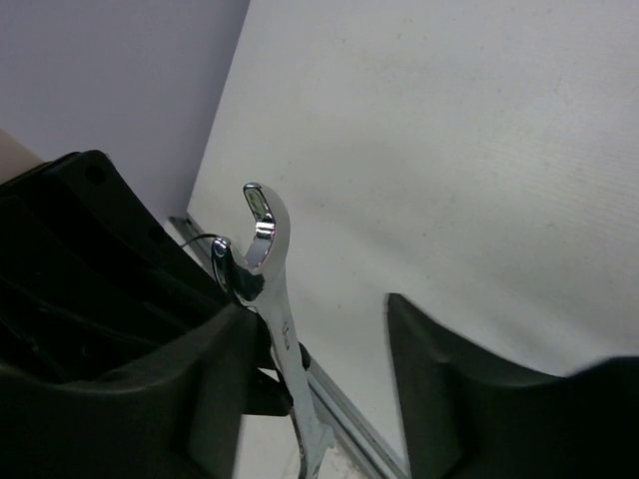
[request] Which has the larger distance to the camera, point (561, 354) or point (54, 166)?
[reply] Point (561, 354)
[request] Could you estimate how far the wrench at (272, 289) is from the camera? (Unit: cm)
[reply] 12 cm
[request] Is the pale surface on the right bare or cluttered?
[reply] Mostly bare.
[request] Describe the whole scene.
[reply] A silver open-ended wrench is seen close up next to a black mechanical part, with blurry dark gripper fingers along the bottom edge. Behind it is a wide, pale, plain surface with a metallic strip along its edge. A greyish-purple area fills the upper left.
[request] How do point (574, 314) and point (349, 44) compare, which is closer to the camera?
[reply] Point (574, 314)
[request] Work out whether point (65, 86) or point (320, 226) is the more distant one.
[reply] Point (65, 86)
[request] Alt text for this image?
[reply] A shiny metal wrench beside dark gripper parts, in front of a plain pale surface.
